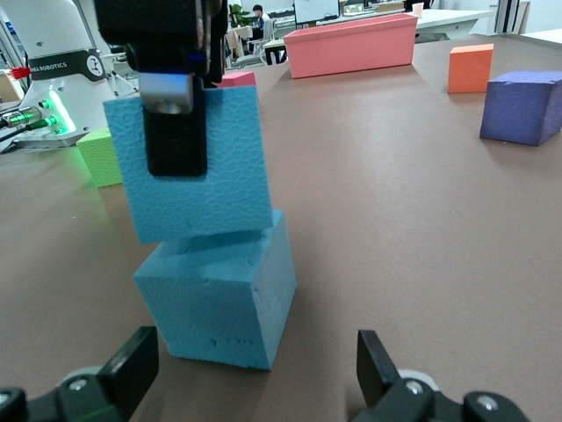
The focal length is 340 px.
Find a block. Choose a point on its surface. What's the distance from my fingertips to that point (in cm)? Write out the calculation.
Where the fingertips would meet: pixel (260, 336), depth ≈ 16.4 cm
Block: pixel (523, 98), depth ≈ 33.3 cm
Forward = object depth - fingertip depth = 33.3 - 16.4 = 16.9 cm
Right of the fingertips ≈ 24.9 cm
Down from the fingertips ≈ -17.2 cm
Total distance = sqrt(forward^2 + right^2 + down^2) = sqrt(16.9^2 + 24.9^2 + (-17.2)^2) = 34.7 cm
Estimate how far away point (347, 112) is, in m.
0.556
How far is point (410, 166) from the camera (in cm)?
34.8
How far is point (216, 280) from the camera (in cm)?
14.8
